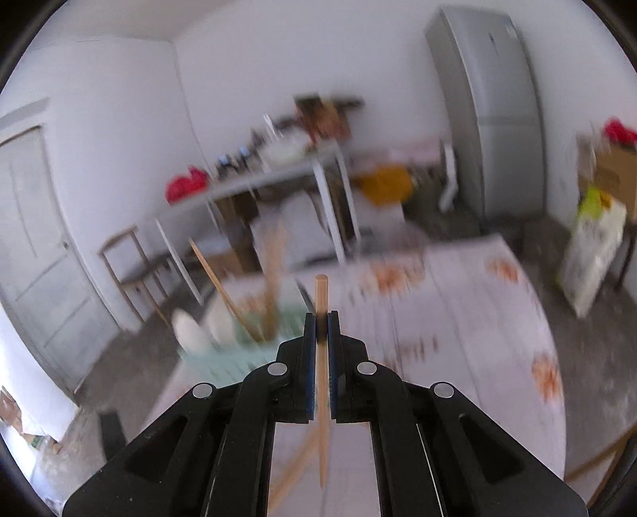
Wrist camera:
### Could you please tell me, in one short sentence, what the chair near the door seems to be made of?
The chair seems to be made of dark wood.

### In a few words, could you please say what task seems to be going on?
Picking up or placing a chopstick

### From the camera, how far is the spot near [222, 357] in centimetres? Round it. Leave out the unit.
24

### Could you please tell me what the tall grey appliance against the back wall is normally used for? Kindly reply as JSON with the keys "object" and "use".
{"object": "refrigerator", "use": "keeping food and drinks cold"}

